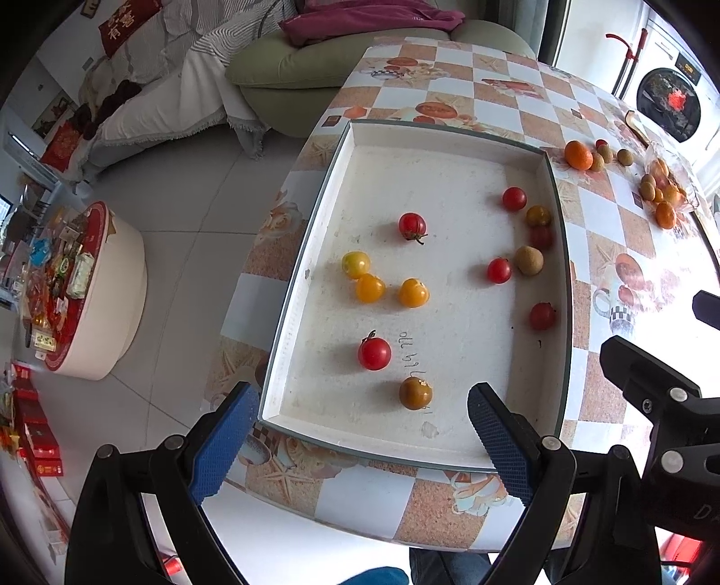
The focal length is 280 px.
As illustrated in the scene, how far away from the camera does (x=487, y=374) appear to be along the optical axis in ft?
0.624

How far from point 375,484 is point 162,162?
6.450ft

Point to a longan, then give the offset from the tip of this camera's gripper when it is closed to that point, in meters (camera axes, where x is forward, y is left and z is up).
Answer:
(529, 260), offset (0.059, -0.132, 0.072)

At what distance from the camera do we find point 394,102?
11.54 inches

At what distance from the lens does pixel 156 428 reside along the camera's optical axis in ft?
2.628

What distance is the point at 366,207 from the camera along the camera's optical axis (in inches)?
9.62

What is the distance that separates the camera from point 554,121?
25.9 centimetres

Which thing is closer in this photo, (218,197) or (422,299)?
(422,299)

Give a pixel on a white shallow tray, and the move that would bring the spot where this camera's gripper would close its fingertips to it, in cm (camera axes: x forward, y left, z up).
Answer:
(450,134), offset (10.1, -8.9, 20.9)

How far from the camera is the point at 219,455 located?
71mm

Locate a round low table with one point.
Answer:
[90,288]

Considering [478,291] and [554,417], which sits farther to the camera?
[478,291]

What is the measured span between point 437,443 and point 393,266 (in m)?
0.142

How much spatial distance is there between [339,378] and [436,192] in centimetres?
18.7

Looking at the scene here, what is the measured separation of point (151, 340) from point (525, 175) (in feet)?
4.203

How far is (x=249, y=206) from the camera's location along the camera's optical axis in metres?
1.003

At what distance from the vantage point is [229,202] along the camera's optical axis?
1.027 metres

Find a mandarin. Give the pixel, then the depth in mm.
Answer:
[579,155], 211 mm

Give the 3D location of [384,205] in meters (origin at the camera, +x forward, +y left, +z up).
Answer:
(0.242, -0.020, 0.093)

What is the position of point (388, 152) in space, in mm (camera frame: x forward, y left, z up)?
(262, -27, 164)

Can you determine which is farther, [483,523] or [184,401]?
[184,401]
